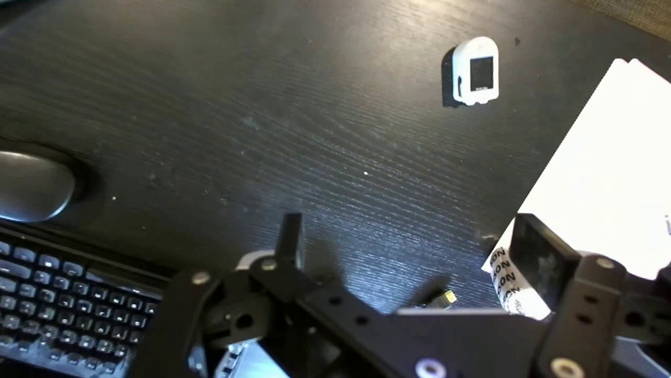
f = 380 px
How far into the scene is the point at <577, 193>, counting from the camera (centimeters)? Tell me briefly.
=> The point at <577, 193> lies at roughly 46.1 centimeters from the camera.
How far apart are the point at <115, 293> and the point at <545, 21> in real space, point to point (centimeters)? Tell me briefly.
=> Measured point to point, the point at <115, 293> and the point at <545, 21> are 54.2 centimeters apart.
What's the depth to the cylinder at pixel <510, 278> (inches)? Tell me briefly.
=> The z-distance from the camera to the cylinder at pixel <510, 278> is 16.4 inches.
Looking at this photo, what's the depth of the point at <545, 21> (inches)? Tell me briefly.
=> In camera coordinates, the point at <545, 21> has a depth of 15.9 inches.
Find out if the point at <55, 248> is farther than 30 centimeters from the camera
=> Yes.
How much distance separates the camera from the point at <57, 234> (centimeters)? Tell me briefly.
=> The point at <57, 234> sits 42.4 centimeters from the camera.
